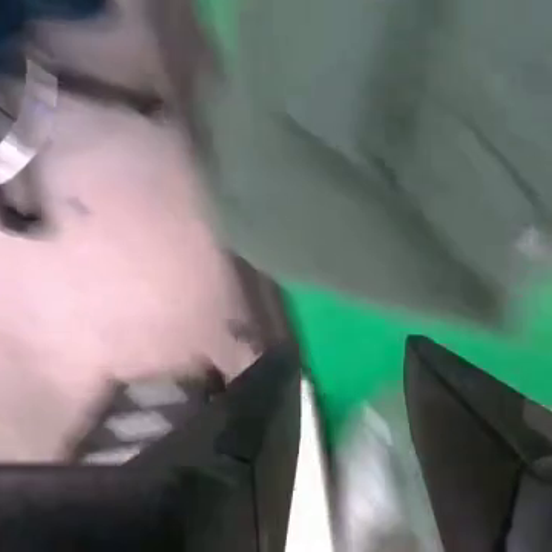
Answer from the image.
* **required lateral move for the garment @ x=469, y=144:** right
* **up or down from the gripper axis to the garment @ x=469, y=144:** up
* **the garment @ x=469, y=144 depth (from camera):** 21.7 centimetres
